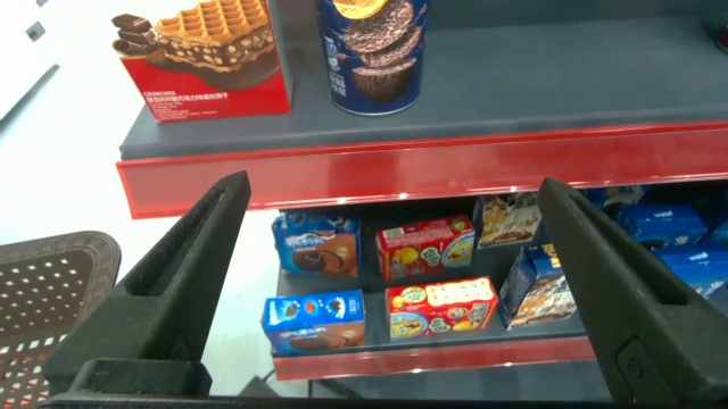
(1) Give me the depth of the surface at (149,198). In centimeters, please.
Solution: Depth: 24cm.
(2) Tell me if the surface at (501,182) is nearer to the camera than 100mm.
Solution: No.
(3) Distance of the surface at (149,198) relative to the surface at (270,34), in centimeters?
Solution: 13cm
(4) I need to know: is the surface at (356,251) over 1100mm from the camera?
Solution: No.
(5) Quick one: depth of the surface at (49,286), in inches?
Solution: About 10in.
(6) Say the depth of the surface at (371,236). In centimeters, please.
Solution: I'd say 62cm.
